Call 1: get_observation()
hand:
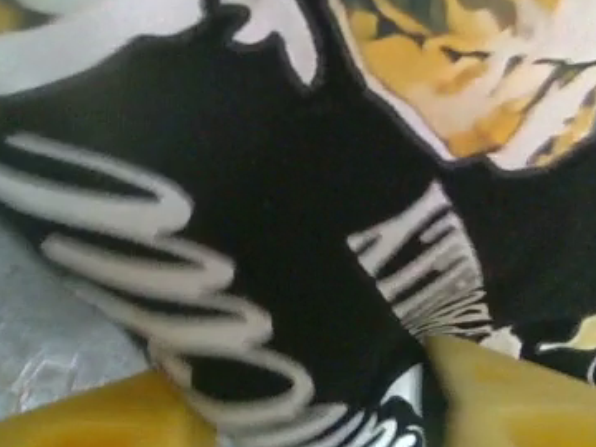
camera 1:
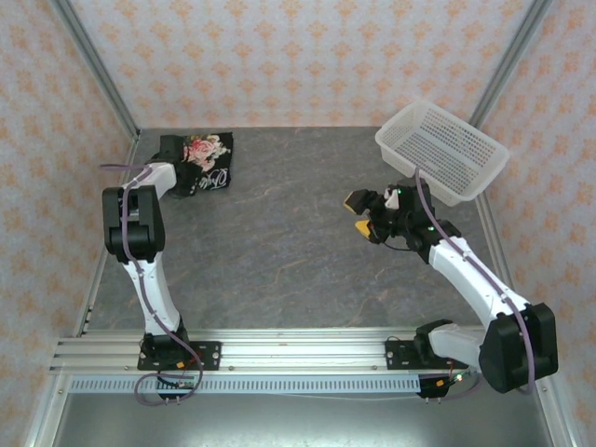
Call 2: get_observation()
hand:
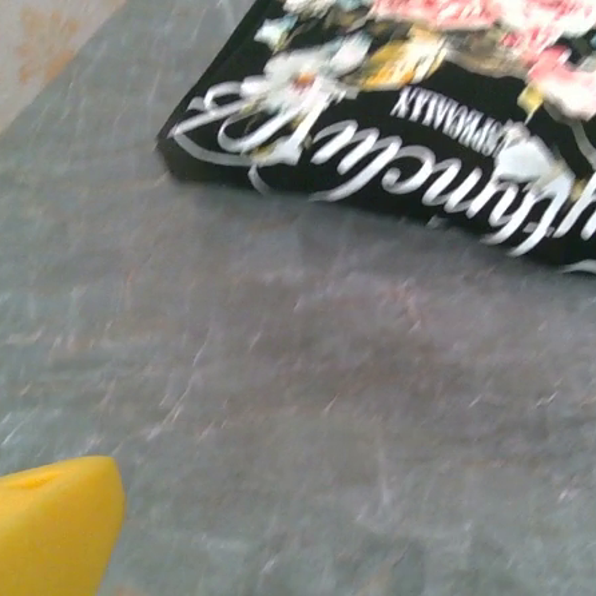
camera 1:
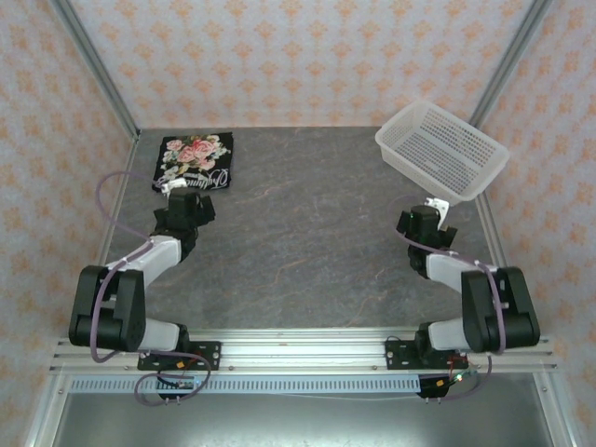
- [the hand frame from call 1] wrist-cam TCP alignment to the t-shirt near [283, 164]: left by 0.3 centimetres, then up by 4.4 centimetres
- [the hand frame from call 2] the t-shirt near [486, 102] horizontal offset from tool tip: right by 4.1 centimetres
